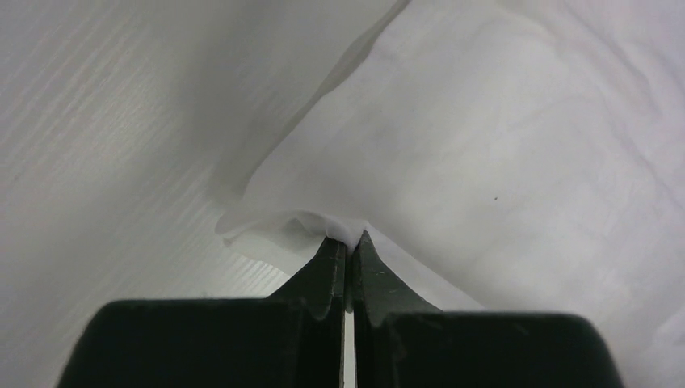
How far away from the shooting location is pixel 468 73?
208mm

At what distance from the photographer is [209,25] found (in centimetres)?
15.6

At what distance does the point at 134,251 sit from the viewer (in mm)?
178

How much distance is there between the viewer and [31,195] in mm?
154

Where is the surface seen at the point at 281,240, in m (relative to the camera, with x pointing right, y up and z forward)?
(-0.039, -0.027, 0.202)

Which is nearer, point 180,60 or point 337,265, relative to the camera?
point 337,265

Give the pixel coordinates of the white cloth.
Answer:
(344, 230)

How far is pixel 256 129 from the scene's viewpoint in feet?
0.58

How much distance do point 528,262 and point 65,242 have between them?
12.20 inches

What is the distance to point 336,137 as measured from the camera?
194 millimetres

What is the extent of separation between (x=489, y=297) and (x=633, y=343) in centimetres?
25.8

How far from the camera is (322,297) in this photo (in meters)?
0.08

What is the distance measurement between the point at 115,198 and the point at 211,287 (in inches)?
2.72

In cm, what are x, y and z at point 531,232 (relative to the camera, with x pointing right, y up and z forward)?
(14.5, -3.0, 27.4)

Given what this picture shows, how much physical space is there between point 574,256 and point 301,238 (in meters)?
0.25

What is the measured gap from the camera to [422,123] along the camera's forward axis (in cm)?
20.9

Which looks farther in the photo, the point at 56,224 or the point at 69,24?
the point at 56,224

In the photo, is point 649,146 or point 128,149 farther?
point 649,146
